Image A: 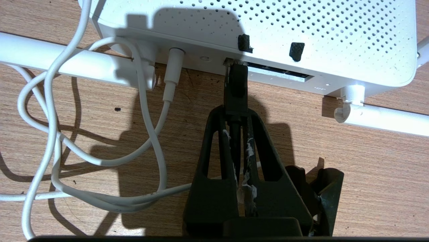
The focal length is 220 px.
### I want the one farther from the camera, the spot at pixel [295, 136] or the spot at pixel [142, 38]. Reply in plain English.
That would be the spot at pixel [295, 136].

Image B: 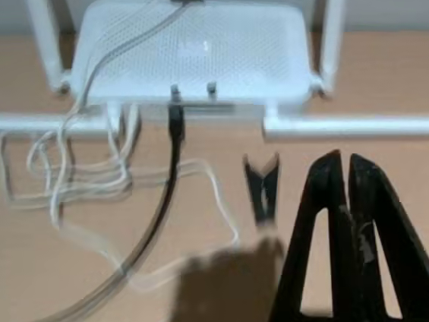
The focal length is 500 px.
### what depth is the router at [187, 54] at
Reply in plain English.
The router at [187, 54] sits about 49.3 centimetres away.

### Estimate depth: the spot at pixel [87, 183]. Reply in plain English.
Roughly 45.5 centimetres from the viewpoint.

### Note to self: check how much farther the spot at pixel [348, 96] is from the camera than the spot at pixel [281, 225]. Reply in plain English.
About 8.0 centimetres.

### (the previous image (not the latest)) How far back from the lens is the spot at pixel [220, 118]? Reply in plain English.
It's roughly 11.2 centimetres from the lens.

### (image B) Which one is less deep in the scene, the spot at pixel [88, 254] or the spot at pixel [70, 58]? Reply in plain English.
The spot at pixel [88, 254], I think.

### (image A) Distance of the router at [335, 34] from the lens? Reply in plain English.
Its depth is about 12.8 centimetres.

